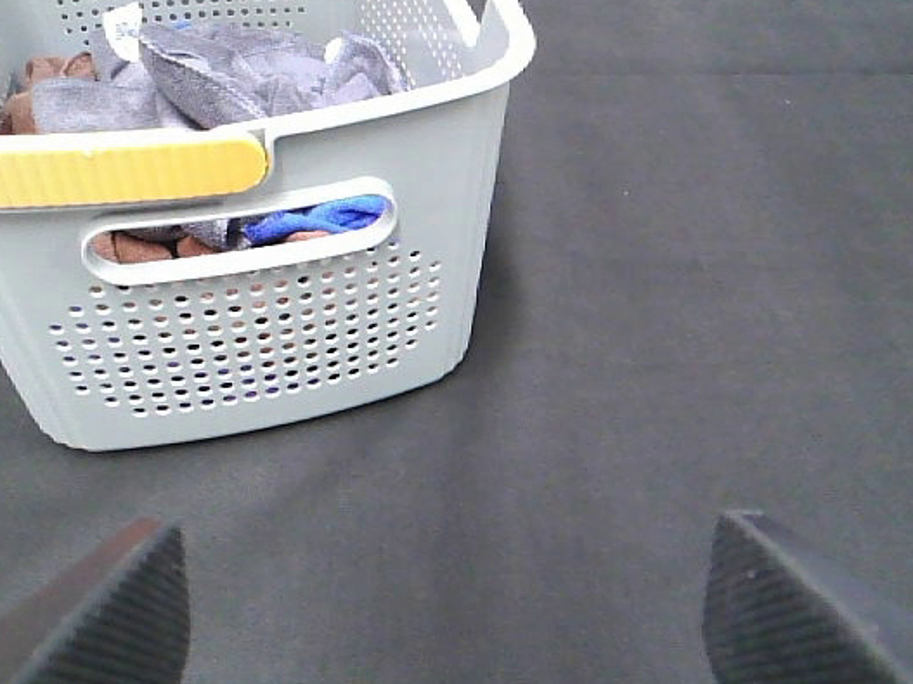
The gripper tips — how far from the yellow handle grip at column 85, row 172?
228mm

